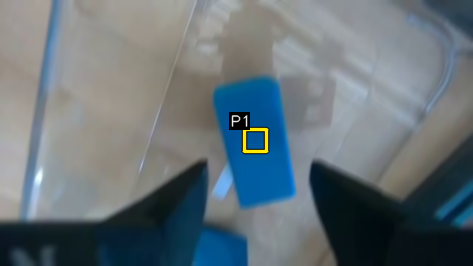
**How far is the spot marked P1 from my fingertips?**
1.7 cm

